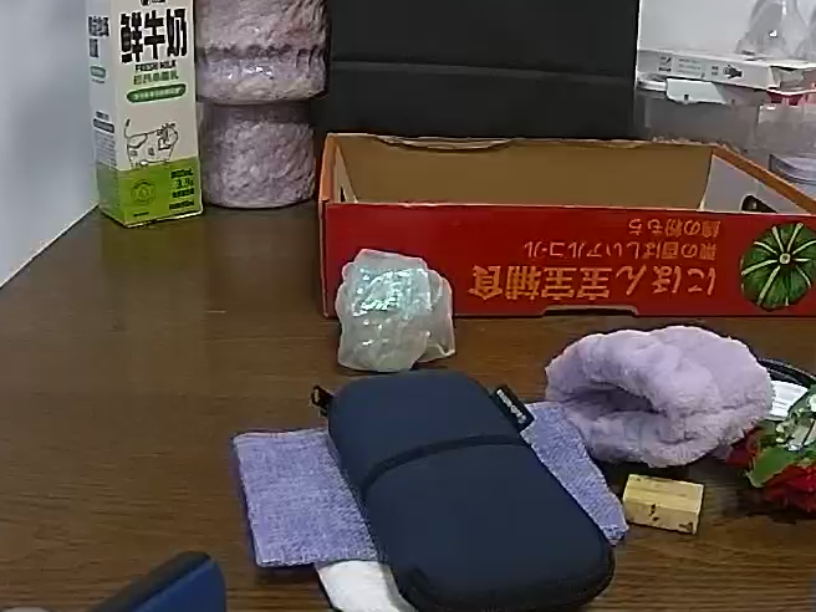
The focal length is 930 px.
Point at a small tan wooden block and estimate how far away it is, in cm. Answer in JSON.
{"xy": [666, 501], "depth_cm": 35.8}
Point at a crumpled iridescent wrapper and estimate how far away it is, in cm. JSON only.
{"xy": [392, 309], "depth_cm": 45.5}
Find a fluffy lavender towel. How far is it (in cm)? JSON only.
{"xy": [659, 399], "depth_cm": 35.2}
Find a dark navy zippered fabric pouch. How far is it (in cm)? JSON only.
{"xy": [467, 499], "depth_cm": 30.9}
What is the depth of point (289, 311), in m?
0.552
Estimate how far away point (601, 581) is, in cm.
29.1
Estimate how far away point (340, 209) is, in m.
0.510
